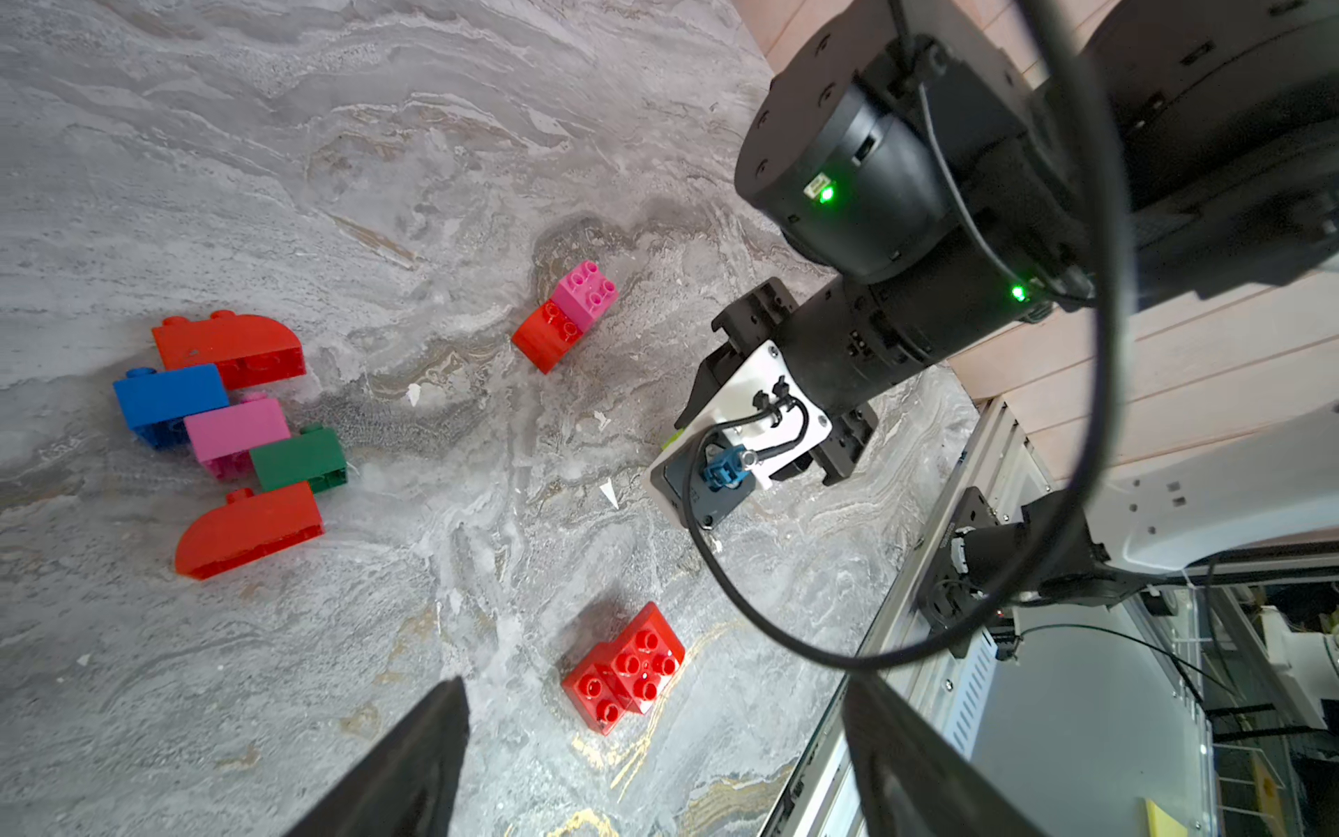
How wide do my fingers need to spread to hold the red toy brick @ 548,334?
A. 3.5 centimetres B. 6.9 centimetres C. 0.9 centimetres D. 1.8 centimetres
A.
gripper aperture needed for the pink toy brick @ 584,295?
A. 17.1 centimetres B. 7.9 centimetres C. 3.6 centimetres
C.
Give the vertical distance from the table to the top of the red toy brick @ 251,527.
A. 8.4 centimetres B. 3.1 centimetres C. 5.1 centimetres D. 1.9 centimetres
B.
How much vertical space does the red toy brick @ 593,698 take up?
2.1 centimetres
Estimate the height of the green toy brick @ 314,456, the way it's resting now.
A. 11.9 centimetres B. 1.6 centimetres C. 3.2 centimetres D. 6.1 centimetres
C.
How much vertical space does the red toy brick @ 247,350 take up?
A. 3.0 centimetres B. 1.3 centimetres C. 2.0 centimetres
A.
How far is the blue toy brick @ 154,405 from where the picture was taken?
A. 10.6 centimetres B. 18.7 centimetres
B.
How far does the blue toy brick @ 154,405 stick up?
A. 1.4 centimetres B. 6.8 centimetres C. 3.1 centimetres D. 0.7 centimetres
C.
